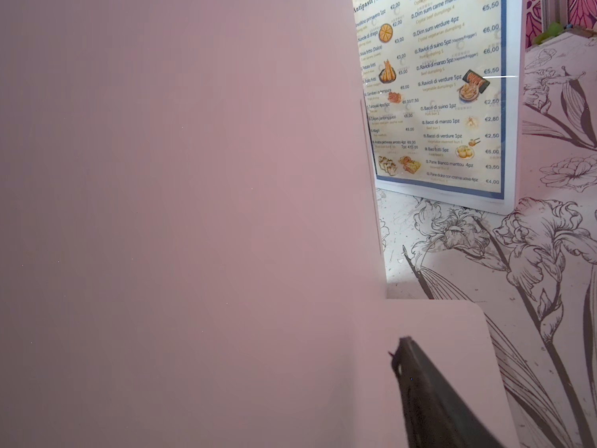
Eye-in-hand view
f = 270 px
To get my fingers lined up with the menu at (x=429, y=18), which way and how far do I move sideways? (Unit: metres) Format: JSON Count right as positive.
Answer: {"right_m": 0.119}
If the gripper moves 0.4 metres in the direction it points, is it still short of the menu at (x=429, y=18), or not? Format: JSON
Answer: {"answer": false}
